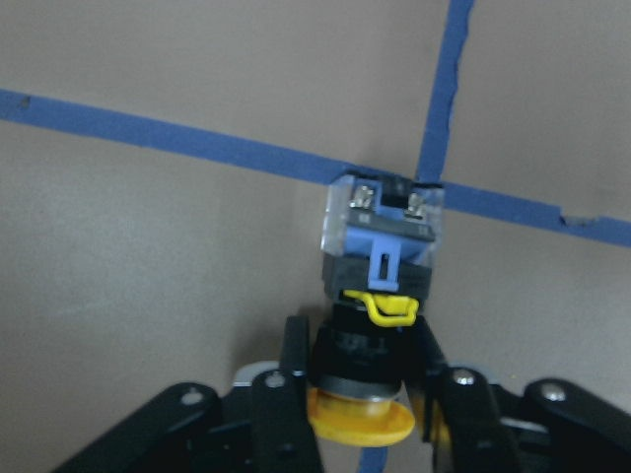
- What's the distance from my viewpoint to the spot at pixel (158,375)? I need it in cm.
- 15.7 centimeters
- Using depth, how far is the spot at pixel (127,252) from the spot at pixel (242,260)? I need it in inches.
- 1.5 inches
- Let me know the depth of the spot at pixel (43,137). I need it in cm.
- 15.3 centimeters
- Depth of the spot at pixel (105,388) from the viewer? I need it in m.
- 0.155 meters
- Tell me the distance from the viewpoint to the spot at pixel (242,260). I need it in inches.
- 6.3 inches
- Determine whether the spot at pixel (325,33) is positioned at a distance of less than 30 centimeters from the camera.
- Yes
